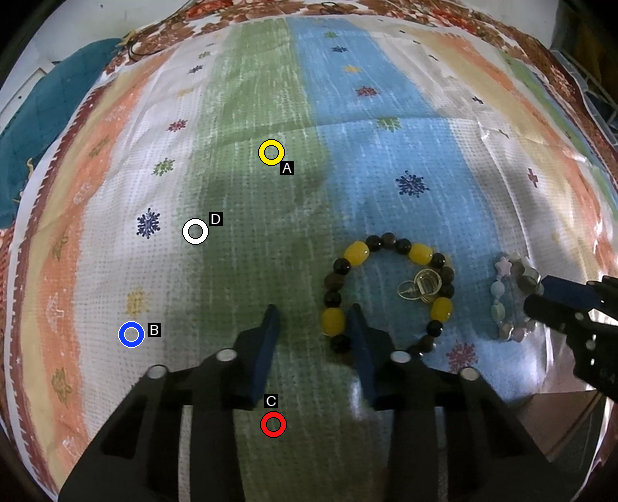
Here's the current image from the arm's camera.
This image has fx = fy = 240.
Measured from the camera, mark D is 0.138 m away.
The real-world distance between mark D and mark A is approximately 0.078 m.
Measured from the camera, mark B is 0.110 m away.
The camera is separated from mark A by 0.160 m.
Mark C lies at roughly 0.096 m from the camera.
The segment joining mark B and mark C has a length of 0.101 m.
